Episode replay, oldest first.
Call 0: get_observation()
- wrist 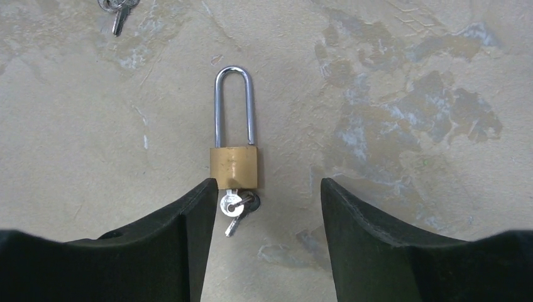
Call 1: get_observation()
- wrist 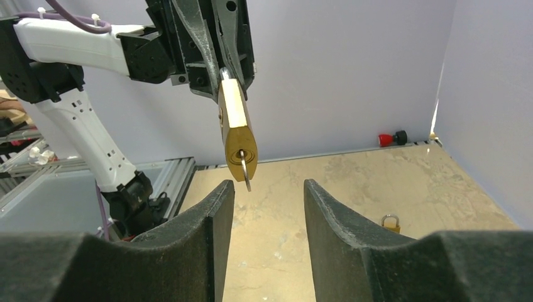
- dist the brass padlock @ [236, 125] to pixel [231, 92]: 2.9 cm
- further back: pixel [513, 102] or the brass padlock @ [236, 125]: pixel [513, 102]
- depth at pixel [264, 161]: 84.2 cm
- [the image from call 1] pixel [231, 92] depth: 15.3 cm
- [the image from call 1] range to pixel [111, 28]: 34.5 cm
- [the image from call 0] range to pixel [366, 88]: 17.5 cm
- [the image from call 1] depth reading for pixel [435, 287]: 3.6 cm
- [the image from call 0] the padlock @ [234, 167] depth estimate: 16.8 cm
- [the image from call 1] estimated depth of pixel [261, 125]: 81.8 cm
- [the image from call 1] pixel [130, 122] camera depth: 82.0 cm
